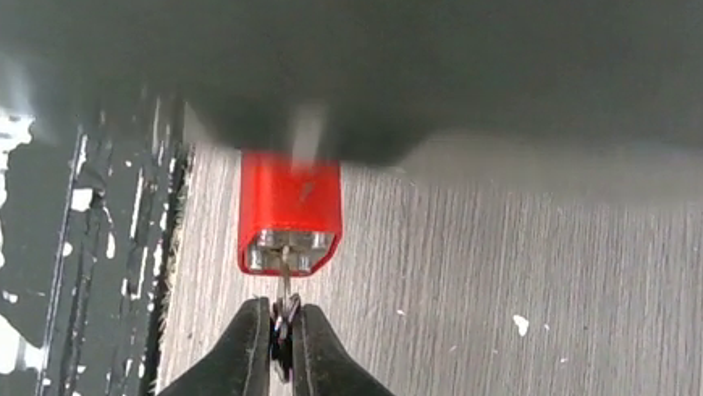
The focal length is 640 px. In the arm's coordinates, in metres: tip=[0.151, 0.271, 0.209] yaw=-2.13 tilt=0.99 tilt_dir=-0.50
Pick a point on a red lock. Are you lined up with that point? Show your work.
Red lock: at (290, 210)
Going straight down, the gripper lands at: (323, 300)
Offset right in the image ≈ 0.007 m (measured parallel to the ground, though from here the point appears left of the landing spot)
Offset up in the image ≈ 0.016 m
Image right, in the arm's axes = (cos(yaw), sin(yaw)) = (cos(-2.13), sin(-2.13)) = (-0.531, -0.848)
Image up, in the arm's axes = (-sin(yaw), cos(yaw)) = (0.848, -0.531)
Move = offset right × image right + offset up × image up = 0.007 × (-0.531, -0.848) + 0.016 × (0.848, -0.531) = (0.010, -0.014) m
New position = tip + move = (0.151, 0.271) + (0.010, -0.014) = (0.161, 0.257) m
Length of the move = √(0.010² + (-0.014)²) = 0.017 m
Lined up (within 0.02 m)? 0.017 < 0.02, so yes
